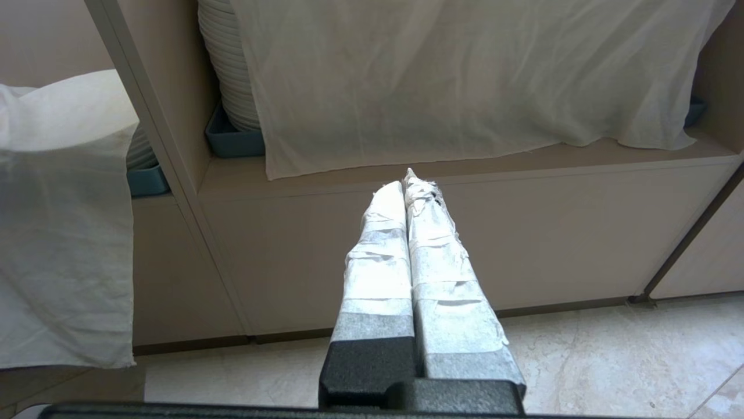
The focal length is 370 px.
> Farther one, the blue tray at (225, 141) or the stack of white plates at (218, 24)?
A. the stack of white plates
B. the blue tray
B
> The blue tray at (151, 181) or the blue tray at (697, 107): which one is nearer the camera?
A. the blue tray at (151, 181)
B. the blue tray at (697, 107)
A
